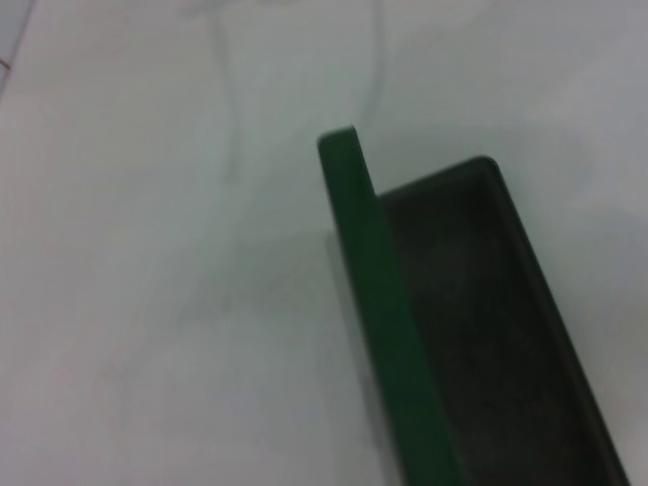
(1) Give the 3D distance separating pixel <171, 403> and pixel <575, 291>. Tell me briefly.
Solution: It comes to 19.7 cm.
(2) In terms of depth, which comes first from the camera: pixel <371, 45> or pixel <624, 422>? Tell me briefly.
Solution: Going with pixel <624, 422>.
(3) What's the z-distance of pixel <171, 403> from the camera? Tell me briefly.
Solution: I'd estimate 31.1 cm.
